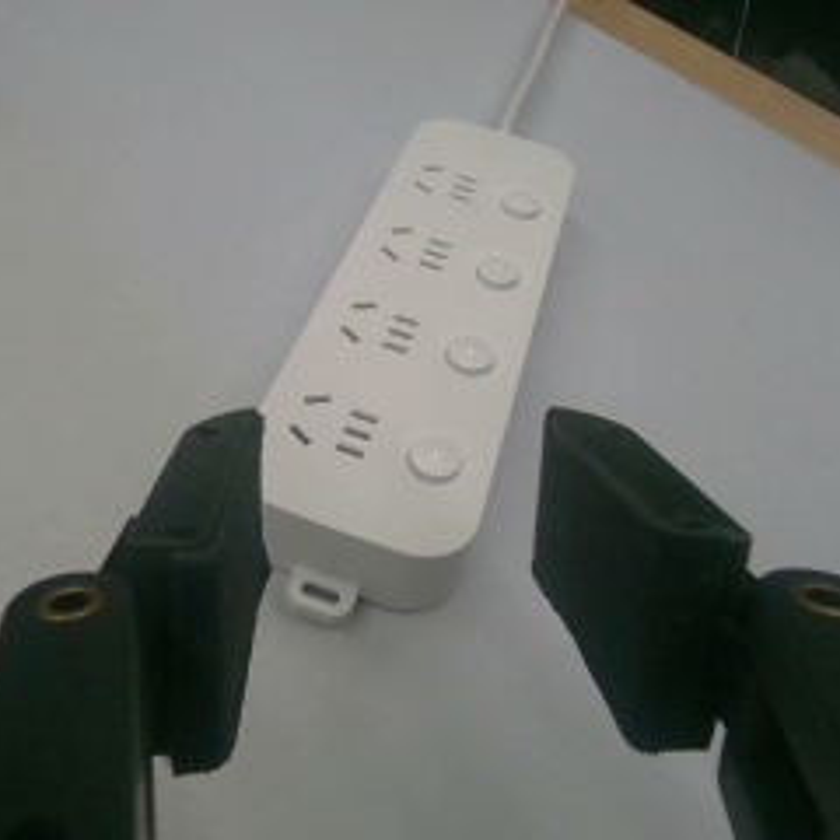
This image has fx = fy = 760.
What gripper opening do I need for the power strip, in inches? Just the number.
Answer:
2.6
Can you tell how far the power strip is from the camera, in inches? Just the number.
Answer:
8.5
